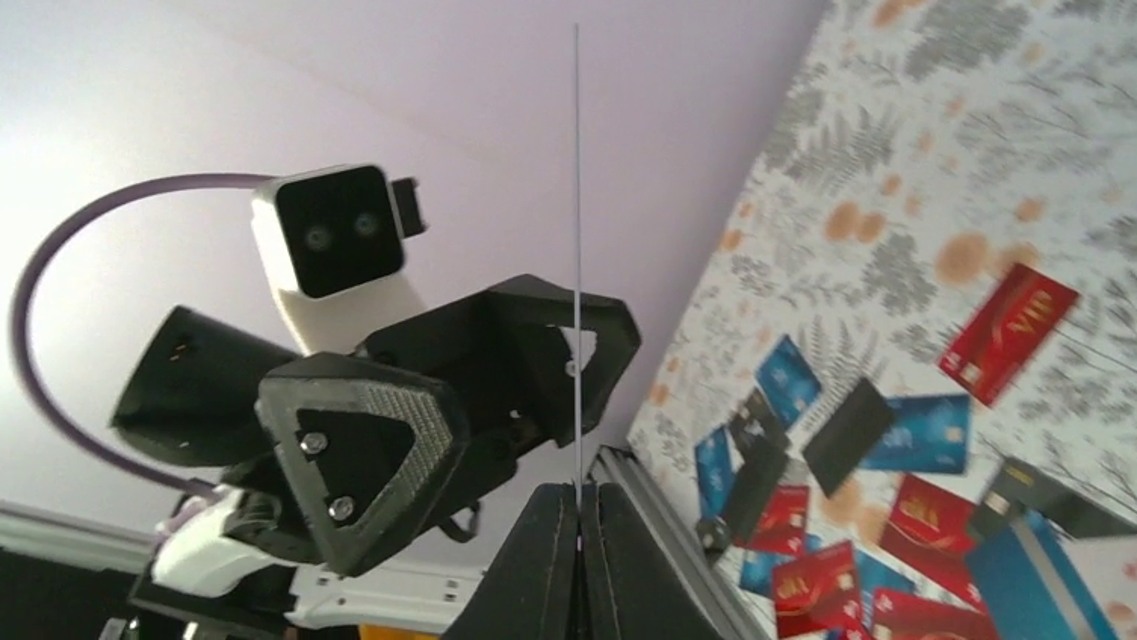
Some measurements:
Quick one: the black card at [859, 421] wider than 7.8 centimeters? No
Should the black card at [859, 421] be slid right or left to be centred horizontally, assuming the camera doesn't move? Left
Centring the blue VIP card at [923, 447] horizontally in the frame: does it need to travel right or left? Left
